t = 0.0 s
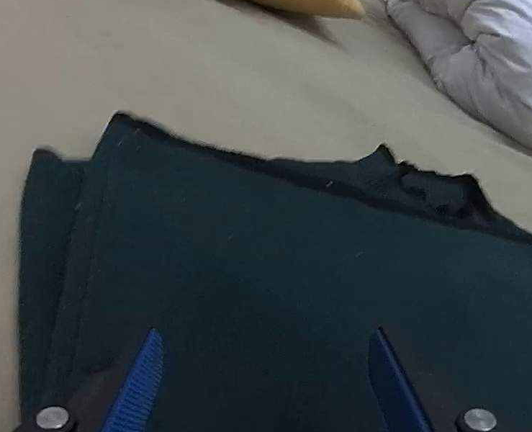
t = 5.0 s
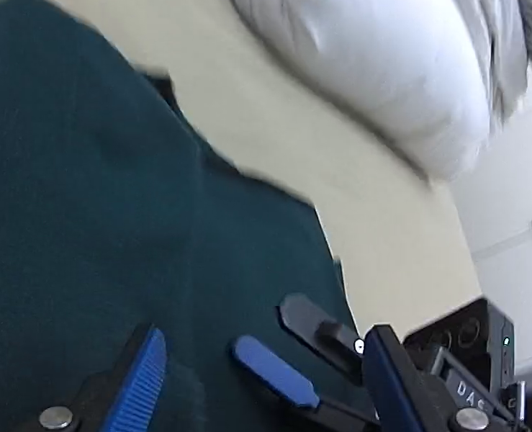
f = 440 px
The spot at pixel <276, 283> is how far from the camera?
12.9 inches
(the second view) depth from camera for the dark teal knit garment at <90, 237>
8.0 inches
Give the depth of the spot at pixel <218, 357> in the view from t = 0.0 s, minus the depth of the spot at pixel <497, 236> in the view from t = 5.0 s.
-58.7 inches
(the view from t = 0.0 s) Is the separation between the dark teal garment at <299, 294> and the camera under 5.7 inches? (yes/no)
no
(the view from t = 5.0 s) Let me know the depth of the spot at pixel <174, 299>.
9.2 inches
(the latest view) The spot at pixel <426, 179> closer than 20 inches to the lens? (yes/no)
no
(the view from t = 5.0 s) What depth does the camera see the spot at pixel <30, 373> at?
6.1 inches
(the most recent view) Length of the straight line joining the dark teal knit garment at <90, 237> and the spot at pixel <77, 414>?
5.5 inches
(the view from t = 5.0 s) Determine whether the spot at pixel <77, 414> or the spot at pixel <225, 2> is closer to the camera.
the spot at pixel <77, 414>
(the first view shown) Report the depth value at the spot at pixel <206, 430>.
5.3 inches
